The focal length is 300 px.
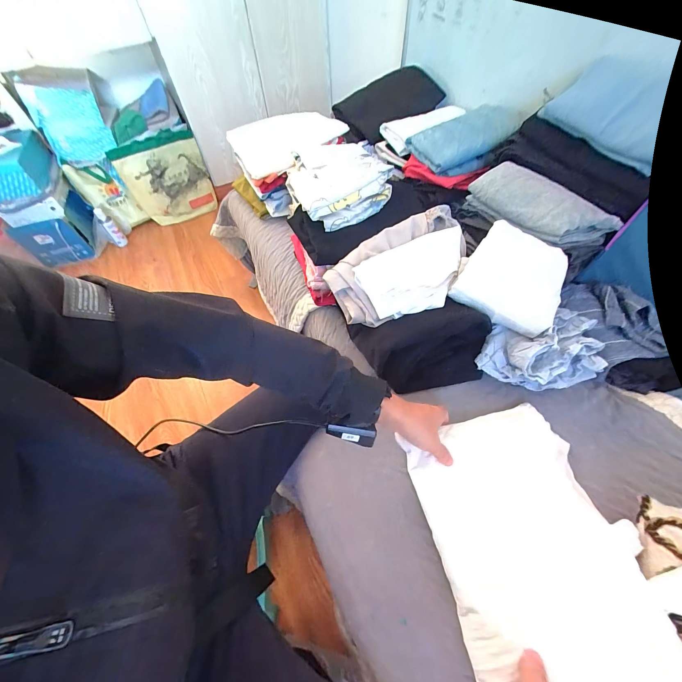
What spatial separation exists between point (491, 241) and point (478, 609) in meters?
0.543

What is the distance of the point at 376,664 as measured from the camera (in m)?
0.370

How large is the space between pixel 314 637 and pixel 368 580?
401 mm

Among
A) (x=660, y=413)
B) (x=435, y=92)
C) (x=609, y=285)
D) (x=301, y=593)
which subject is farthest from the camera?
(x=435, y=92)

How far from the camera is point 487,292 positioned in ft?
1.731

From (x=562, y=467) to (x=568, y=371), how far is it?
5.75 inches

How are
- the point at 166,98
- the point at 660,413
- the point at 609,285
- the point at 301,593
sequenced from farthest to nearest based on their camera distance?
the point at 166,98
the point at 301,593
the point at 609,285
the point at 660,413

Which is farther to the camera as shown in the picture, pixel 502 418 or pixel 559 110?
pixel 559 110

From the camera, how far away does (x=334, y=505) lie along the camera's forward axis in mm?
450

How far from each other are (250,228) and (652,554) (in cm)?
105.8

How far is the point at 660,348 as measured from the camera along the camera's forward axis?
493mm

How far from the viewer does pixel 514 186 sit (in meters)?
0.576

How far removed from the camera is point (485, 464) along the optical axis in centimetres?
45.2

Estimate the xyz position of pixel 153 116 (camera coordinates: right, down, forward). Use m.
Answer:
(-1.014, -1.211, 1.599)

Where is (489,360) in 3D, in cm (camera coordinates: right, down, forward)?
(25.4, 3.3, 50.7)

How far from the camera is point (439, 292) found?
527mm

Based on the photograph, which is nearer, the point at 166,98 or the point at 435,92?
the point at 435,92

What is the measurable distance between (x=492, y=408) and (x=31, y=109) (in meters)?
2.147

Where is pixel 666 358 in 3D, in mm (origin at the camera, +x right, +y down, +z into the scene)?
(548, 29, 499)

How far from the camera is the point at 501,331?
1.787ft

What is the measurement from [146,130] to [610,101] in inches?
72.31

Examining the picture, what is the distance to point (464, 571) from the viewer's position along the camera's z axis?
1.228 ft

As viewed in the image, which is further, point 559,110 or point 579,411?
point 559,110
